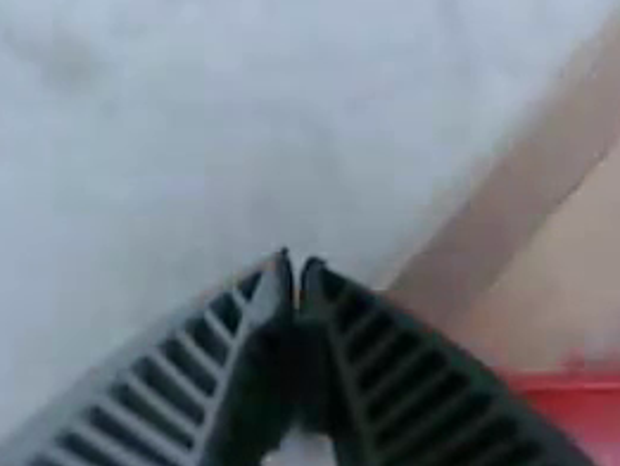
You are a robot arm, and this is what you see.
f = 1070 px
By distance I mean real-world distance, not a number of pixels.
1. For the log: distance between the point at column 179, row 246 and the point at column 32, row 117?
The distance is about 2.5 centimeters.
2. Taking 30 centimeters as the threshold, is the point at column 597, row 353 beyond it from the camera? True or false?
false
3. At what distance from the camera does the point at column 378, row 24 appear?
It's 14.4 centimeters away.
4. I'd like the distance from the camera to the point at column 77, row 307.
It's about 13.5 centimeters away.
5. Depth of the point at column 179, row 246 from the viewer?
13.8 centimeters.
